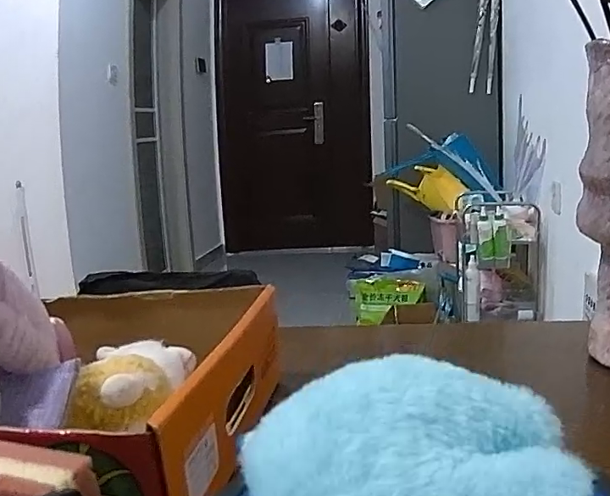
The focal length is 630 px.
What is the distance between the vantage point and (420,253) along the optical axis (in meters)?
2.97

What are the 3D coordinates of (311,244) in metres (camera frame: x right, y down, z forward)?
(0.047, -0.025, 4.806)

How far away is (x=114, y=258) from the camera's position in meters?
3.25

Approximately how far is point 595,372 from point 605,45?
0.763 ft

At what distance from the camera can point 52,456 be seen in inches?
8.19

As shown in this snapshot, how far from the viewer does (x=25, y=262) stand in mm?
2817

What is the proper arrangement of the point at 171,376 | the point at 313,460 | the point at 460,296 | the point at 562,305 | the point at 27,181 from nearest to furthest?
the point at 313,460
the point at 171,376
the point at 562,305
the point at 460,296
the point at 27,181

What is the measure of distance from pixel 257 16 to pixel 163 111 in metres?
1.13

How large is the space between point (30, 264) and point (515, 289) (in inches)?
85.72

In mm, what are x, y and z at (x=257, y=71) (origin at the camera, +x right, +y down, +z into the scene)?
(-389, -1318, 4618)

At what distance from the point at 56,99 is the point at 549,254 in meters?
2.17

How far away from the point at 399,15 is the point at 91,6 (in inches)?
59.74

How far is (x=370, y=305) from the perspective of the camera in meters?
2.63

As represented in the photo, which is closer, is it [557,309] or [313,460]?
[313,460]

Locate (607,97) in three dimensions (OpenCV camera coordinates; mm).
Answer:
(197, -106, 380)

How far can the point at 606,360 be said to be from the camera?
41.2cm

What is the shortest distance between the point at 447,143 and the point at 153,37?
2296mm

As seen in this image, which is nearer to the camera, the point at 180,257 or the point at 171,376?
the point at 171,376

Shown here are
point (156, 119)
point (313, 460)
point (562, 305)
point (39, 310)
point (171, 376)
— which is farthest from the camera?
point (156, 119)

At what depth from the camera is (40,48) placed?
2.63m

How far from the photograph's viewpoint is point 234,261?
466.6 centimetres

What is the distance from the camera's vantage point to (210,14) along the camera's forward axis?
458.4 cm
